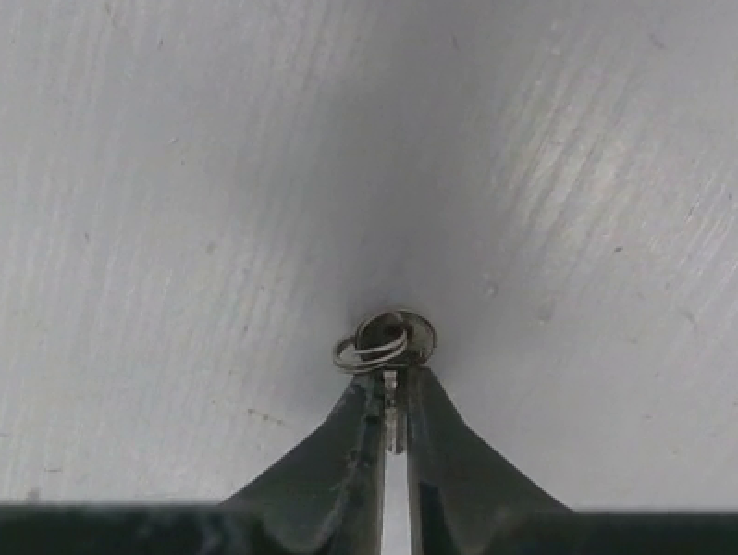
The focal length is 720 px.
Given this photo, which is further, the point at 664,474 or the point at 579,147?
the point at 664,474

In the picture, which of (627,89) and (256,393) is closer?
(627,89)

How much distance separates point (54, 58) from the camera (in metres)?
0.131

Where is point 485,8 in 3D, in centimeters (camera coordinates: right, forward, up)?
(2.0, 12.4, 4.6)

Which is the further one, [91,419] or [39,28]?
[91,419]

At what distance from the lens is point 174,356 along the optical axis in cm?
15.2

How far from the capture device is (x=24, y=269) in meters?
0.146

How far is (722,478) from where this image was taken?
0.156m

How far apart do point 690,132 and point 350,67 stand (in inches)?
2.49

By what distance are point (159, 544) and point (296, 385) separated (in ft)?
0.393

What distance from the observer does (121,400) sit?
15.6cm

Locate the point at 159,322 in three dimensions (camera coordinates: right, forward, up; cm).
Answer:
(-4.3, 14.9, -0.9)

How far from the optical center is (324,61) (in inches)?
5.08

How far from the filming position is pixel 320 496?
0.081 meters

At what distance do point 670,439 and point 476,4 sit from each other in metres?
0.099

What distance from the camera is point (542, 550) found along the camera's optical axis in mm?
33

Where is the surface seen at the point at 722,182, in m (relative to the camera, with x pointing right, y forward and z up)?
(0.067, 0.133, 0.018)

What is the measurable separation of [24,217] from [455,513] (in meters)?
0.108

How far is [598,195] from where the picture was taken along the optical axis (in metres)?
0.135

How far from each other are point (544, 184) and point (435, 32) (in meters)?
0.034

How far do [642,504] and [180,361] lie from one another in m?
0.107
